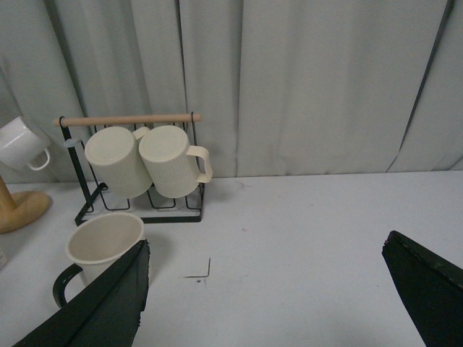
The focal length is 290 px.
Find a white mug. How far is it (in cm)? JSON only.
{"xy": [168, 153], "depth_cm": 41.6}
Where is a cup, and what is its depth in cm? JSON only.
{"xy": [111, 150], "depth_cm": 41.8}
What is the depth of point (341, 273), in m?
0.41
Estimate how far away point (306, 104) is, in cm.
53.5
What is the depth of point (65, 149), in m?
0.58
